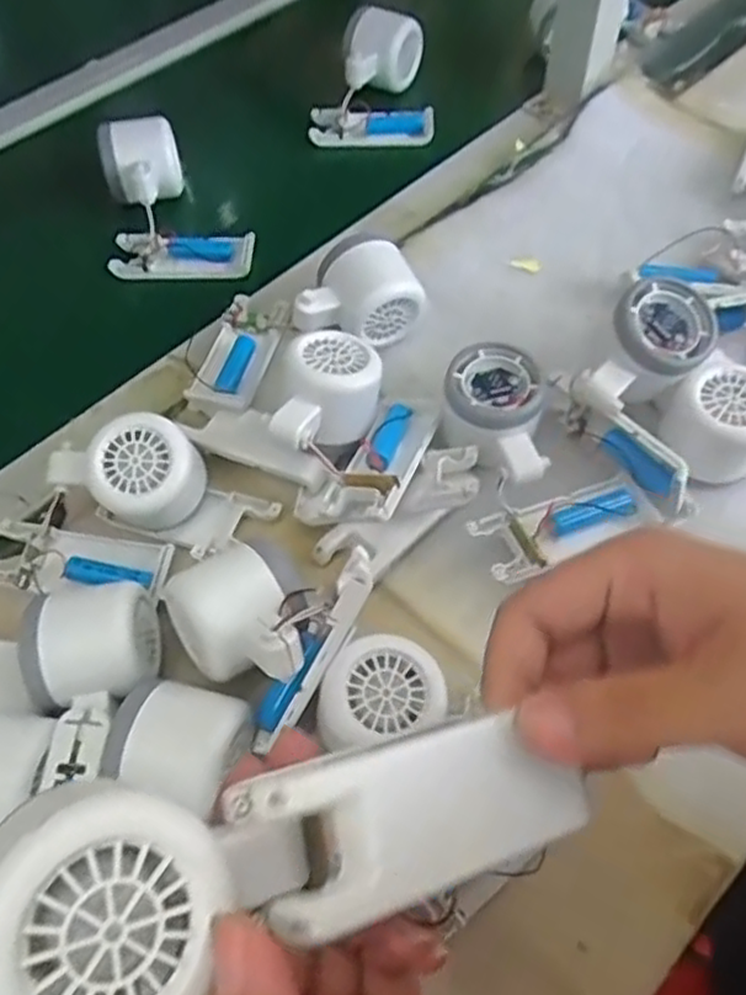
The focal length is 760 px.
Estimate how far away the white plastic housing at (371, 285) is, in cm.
50.3
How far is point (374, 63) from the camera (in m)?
0.619
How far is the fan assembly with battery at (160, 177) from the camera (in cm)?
57.4
